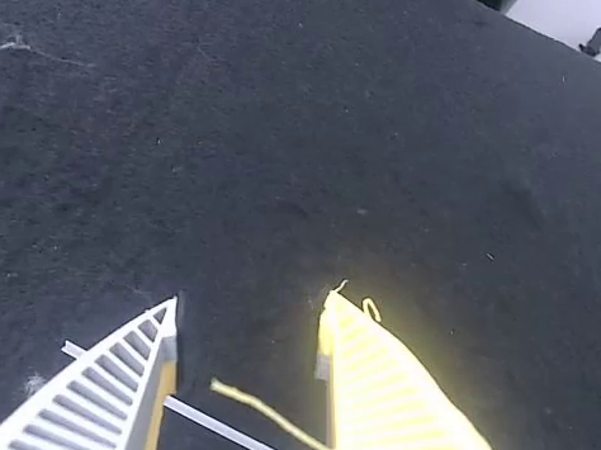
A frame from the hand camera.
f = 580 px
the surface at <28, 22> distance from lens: 28.1 cm
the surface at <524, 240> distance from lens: 30.4 cm
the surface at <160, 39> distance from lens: 30.3 cm
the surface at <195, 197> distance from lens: 25.1 cm
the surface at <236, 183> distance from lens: 26.3 cm
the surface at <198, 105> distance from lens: 28.4 cm
